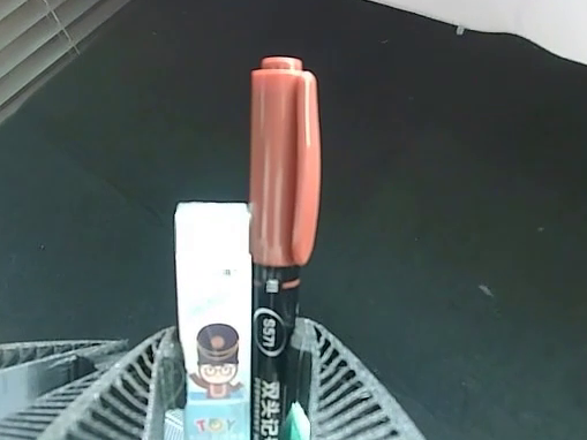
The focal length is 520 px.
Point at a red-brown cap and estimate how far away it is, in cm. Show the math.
Position in the image: (286, 134)
Endpoints: (285, 58), (285, 266)
Span in the image = 266 - 58 = 208 px
Real span ≈ 4.6 cm
Depth = focal length · real span / span in the image = 520 · 4.6 / 208 = 11.5 cm
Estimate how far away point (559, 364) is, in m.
0.327
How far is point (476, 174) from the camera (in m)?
0.410
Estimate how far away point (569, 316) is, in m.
0.339
